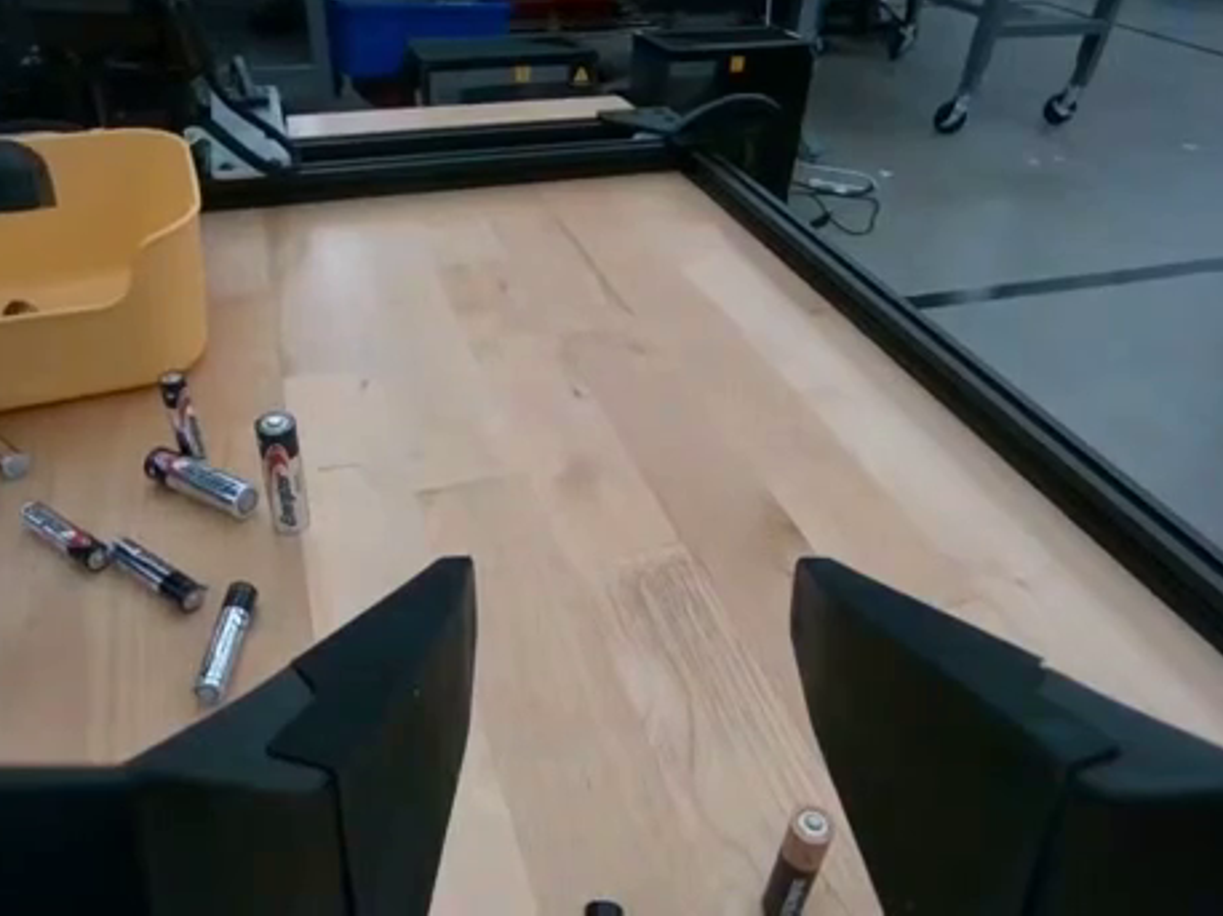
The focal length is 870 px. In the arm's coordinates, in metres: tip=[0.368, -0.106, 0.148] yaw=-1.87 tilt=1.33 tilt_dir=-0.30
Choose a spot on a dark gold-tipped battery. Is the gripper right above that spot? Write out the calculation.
Dark gold-tipped battery: at (805, 847)
Going straight down, the gripper lands: below the image
Gap right in the image ~ 0.052 m
Gap up in the image ~ 0.036 m
Image right, in the arm's axes = (cos(yaw), sin(yaw)) = (cos(-1.87), sin(-1.87)) = (-0.295, -0.956)
Image up, in the arm's axes = (-sin(yaw), cos(yaw)) = (0.956, -0.295)
Move = gap right * image right + gap up * image up = 0.052 * (-0.295, -0.956) + 0.036 * (0.956, -0.295) = (0.019, -0.060) m
Target = tip + move = (0.368, -0.106) + (0.019, -0.060) = (0.387, -0.166) m
Length of the move = sqrt(0.019**2 + (-0.060)**2) = 0.063 m
Lined up (within 0.02 m)? 0.063 >= 0.02, so no
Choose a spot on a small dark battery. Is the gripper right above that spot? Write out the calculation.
Small dark battery: at (140, 564)
Going straight down, the gripper lands: below the image
Gap right in the image ~ -0.158 m
Gap up in the image ~ 0.149 m
Image right, in the arm's axes = (cos(yaw), sin(yaw)) = (cos(-1.87), sin(-1.87)) = (-0.295, -0.956)
Image up, in the arm's axes = (-sin(yaw), cos(yaw)) = (0.956, -0.295)
Move = gap right * image right + gap up * image up = -0.158 * (-0.295, -0.956) + 0.149 * (0.956, -0.295) = (0.189, 0.107) m
Target = tip + move = (0.368, -0.106) + (0.189, 0.107) = (0.557, 0.001) m
Length of the move = sqrt(0.189**2 + 0.107**2) = 0.217 m
Lined up (within 0.02 m)? 0.217 >= 0.02, so no
